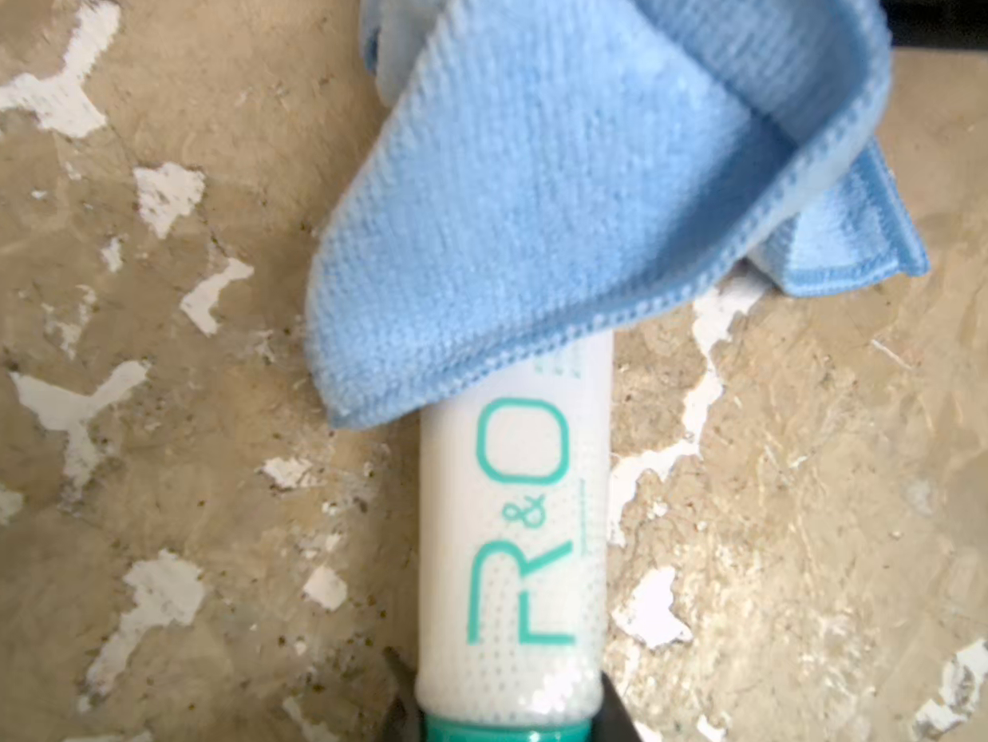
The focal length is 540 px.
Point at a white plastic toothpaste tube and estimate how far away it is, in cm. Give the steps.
Location: (513, 441)
Opposite edges: (420, 608), (604, 612)
Size in the image = √((604 - 420)² + (612 - 608)²) = 184 px
Real size ≈ 2.7 cm
Distance = focal length × real size / size in the image = 540 × 2.7 / 184 = 7.9 cm
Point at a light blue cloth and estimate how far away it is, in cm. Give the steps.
Location: (636, 88)
Opposite edges: (353, 181), (887, 91)
Size in the image = √((887 - 353)² + (181 - 91)²) = 542 px
Real size ≈ 7.2 cm
Distance = focal length × real size / size in the image = 540 × 7.2 / 542 = 7.2 cm
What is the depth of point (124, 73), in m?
0.115
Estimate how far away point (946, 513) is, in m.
0.130
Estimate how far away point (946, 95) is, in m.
0.162
